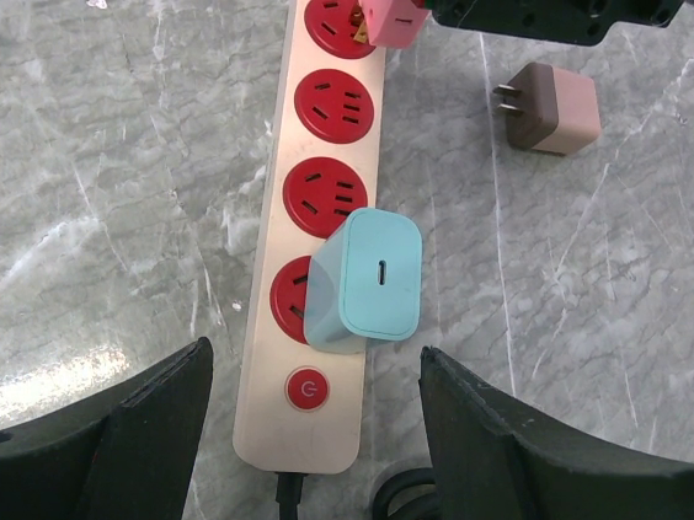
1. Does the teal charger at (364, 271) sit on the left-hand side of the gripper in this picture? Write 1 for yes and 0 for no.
0
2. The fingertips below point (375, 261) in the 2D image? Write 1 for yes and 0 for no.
1.
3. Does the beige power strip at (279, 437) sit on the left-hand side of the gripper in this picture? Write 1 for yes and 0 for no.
1
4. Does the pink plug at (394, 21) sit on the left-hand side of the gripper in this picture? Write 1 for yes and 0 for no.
0
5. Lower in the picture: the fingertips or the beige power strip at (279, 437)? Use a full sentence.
The beige power strip at (279, 437) is lower in the picture.
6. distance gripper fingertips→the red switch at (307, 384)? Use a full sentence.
The distance separating the red switch at (307, 384) from the fingertips is 0.037 m.
